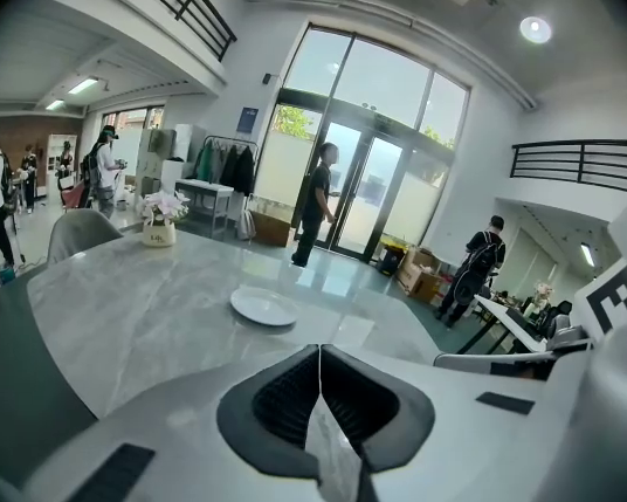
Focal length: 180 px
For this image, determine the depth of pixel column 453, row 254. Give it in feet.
About 9.8ft.
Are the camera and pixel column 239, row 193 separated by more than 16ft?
No.
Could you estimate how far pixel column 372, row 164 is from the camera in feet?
About 9.8ft.
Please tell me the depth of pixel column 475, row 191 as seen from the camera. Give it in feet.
About 8.5ft.
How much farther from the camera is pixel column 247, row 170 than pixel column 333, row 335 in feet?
About 6.9ft.
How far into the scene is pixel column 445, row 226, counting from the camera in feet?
About 9.4ft.
